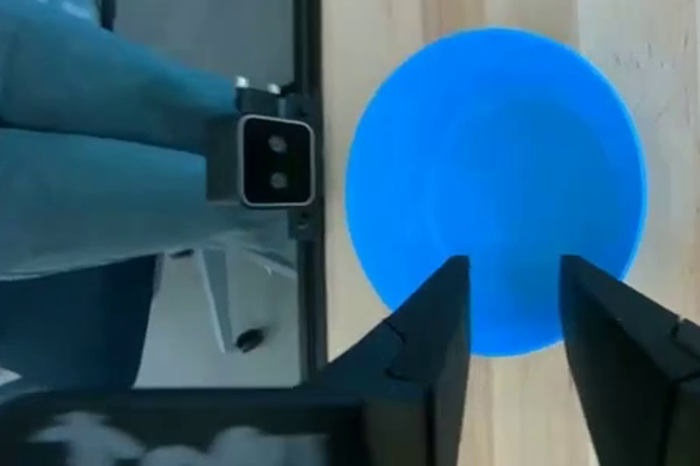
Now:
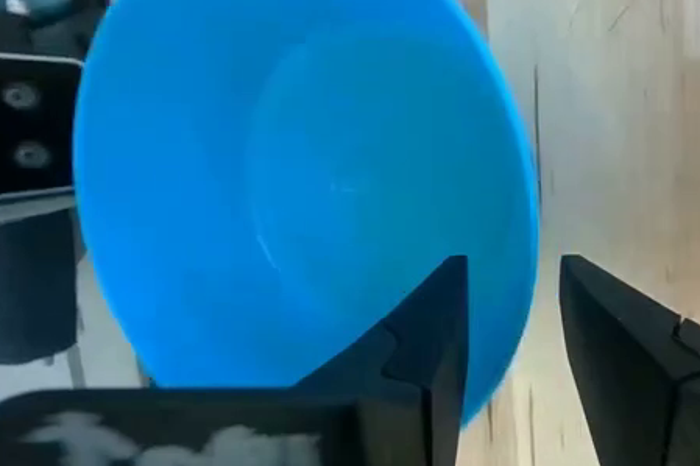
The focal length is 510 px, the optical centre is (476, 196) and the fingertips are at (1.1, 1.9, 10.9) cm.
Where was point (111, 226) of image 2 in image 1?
[358, 221]
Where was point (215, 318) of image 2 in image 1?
[408, 282]
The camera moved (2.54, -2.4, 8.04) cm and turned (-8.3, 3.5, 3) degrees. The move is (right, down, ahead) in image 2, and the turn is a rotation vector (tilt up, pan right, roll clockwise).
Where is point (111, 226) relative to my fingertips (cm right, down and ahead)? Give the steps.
Same point in image 1: (358, 221)
Lens distortion: small
Corrected for the turn = (358, 221) rotated by (8.3, -3.5, -3) degrees = (324, 154)
Disparity in x = 324 - 111 = 213 px
Pixels from centre = 324 - 476 = -152 px
Depth = (focal length * move right - pixels from centre * move ahead) / disparity = (510 * 2.54 - (-152) * 8.04) / 213 = (1295.4 - (-1222.08)) / 213 = 2517.48 / 213 = 11.8 cm
Right of the camera ~ -8.6 cm
Down from the camera ~ 0.7 cm
From the fingertips = (right, down, depth) - fingertips = (-8.6, 0.7, 11.8) - (1.1, 1.9, 10.9) = (-9.7, -1.2, 0.9) cm
Between the fingers? no
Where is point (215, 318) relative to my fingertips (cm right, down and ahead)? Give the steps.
Same point in image 1: (408, 282)
Lens distortion: small
Corrected for the turn = (408, 282) rotated by (8.3, -3.5, -3) degrees = (380, 212)
Disparity in x = 380 - 215 = 165 px
Pixels from centre = 380 - 476 = -96 px
Depth = (focal length * move right - pixels from centre * move ahead) / disparity = (510 * 2.54 - (-96) * 8.04) / 165 = (1295.4 - (-771.84)) / 165 = 2067.24 / 165 = 12.5 cm
Right of the camera = (x - centre x) * depth / focal length = (215 - 476) * 12.5 / 510 = -6.4 cm
Down from the camera = (y - centre y) * depth / focal length = (318 - 196) * 12.5 / 510 = 3.0 cm
From the fingertips = (right, down, depth) - fingertips = (-6.4, 3.0, 12.5) - (1.1, 1.9, 10.9) = (-7.5, 1.1, 1.6) cm
Between the fingers? no
